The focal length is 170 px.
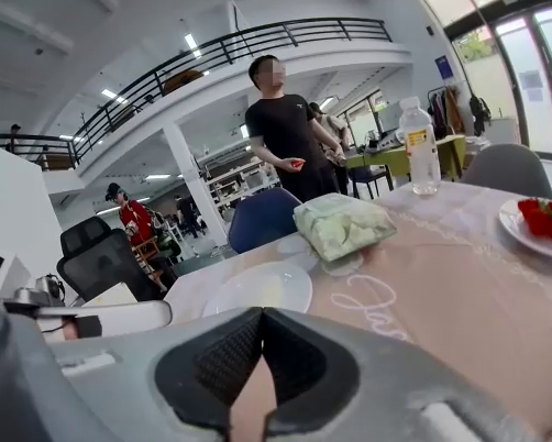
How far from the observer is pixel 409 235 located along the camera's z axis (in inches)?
8.05

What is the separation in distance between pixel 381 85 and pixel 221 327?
570.0 centimetres

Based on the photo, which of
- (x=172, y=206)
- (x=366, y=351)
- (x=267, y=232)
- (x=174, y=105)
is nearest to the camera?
(x=366, y=351)

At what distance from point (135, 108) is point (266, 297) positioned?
3897 mm

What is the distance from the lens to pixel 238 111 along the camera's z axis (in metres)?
3.041

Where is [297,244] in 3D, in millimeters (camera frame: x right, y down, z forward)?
(41, 45, 313)

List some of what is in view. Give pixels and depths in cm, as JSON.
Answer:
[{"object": "black T-shirt", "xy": [289, 129], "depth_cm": 92.1}]

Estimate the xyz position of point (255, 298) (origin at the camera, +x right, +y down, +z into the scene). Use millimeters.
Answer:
(-26, 103, 207)

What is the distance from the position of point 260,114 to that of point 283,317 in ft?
3.516

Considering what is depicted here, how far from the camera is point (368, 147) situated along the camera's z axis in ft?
4.420

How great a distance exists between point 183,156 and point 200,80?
1.263m

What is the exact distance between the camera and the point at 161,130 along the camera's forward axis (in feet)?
7.084

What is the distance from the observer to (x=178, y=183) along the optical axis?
4312 mm

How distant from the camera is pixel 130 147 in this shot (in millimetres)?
2108

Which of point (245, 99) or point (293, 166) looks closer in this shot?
point (293, 166)

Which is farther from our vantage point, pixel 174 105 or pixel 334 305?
pixel 174 105

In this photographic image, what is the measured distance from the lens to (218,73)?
2.000 meters

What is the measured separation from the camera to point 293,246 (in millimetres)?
313
